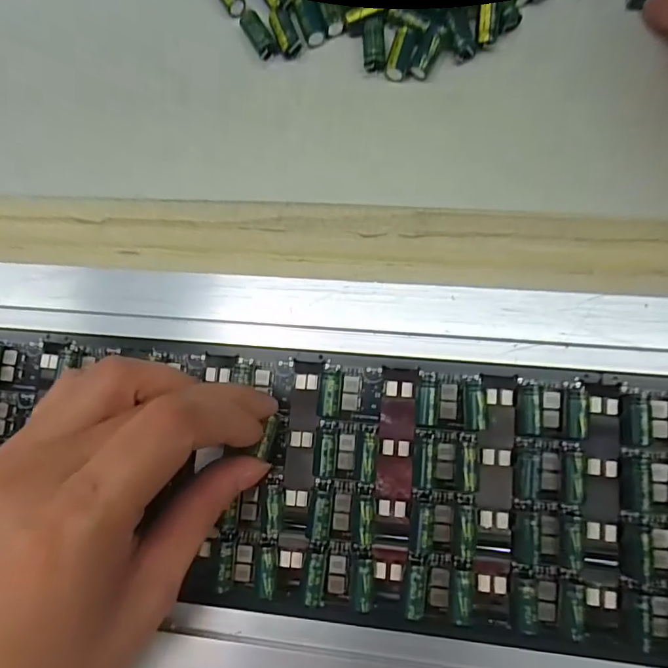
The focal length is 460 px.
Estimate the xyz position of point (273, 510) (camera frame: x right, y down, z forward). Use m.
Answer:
(-0.026, 0.076, 0.197)

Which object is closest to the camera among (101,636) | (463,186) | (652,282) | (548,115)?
(101,636)

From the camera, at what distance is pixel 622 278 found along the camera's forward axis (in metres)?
0.190

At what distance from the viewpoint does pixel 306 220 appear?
0.686 ft

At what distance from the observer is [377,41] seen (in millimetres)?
209

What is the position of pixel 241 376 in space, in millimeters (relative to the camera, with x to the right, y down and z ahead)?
(-41, 19, 204)

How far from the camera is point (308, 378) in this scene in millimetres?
207

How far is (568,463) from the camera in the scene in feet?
0.613

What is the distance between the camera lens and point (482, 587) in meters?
0.189

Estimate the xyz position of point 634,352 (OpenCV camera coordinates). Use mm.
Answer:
(125, 8, 190)

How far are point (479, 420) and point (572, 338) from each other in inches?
2.02

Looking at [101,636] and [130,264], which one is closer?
[101,636]

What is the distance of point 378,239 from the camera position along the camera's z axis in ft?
0.673

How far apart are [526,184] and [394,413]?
18.9 cm

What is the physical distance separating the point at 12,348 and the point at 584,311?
26.5 centimetres

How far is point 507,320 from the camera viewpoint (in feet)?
0.633

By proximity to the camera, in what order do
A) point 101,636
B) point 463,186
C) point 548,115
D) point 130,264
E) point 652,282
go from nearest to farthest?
point 101,636 → point 652,282 → point 130,264 → point 548,115 → point 463,186

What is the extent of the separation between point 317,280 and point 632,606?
0.595 ft

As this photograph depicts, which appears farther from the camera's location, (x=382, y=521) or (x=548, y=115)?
(x=548, y=115)

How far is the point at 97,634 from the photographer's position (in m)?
0.133

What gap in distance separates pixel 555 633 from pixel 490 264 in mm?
150

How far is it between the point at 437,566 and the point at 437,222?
0.485ft

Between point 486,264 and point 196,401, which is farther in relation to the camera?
point 486,264
